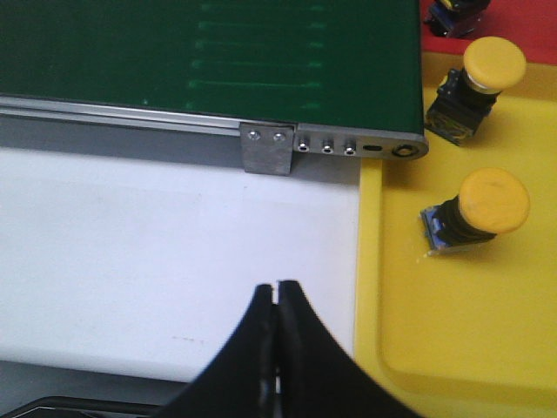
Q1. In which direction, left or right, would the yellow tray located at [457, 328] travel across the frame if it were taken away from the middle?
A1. right

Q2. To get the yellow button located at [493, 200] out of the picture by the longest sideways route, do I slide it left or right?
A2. left

